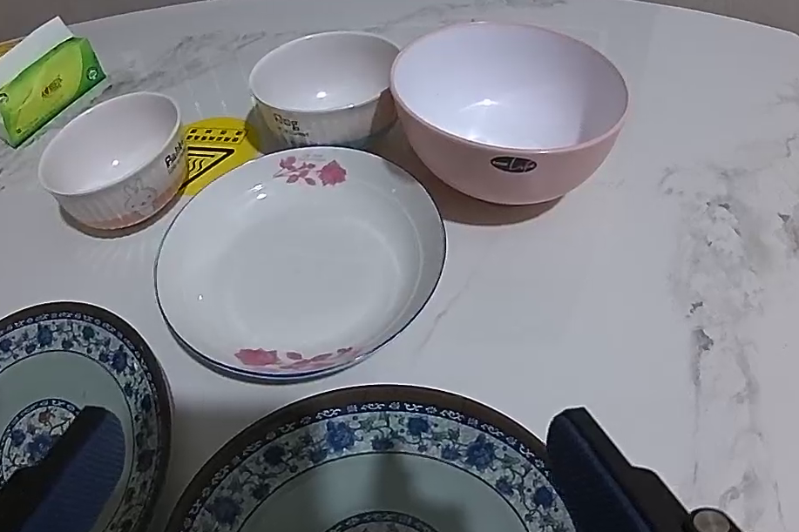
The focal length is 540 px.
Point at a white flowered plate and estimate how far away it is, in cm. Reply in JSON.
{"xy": [300, 262], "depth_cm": 33.8}
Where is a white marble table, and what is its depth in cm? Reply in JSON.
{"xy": [735, 279], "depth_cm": 27.8}
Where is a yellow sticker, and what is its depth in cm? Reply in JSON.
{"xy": [217, 158], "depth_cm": 42.0}
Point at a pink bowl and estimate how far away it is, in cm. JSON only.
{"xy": [509, 110], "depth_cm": 37.5}
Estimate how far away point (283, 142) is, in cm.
38.0
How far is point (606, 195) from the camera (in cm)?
33.9
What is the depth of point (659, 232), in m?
0.311
